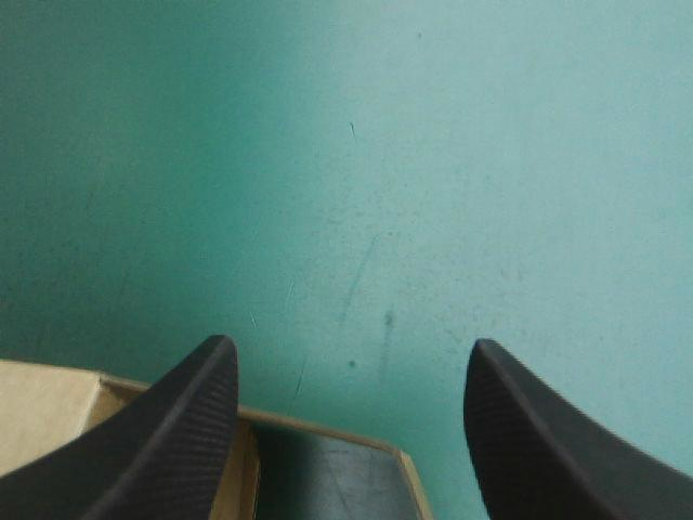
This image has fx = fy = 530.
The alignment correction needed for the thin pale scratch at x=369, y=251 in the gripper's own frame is 1.5 cm right and 7.1 cm down.
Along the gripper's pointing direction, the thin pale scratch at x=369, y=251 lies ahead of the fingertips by 24.4 cm.
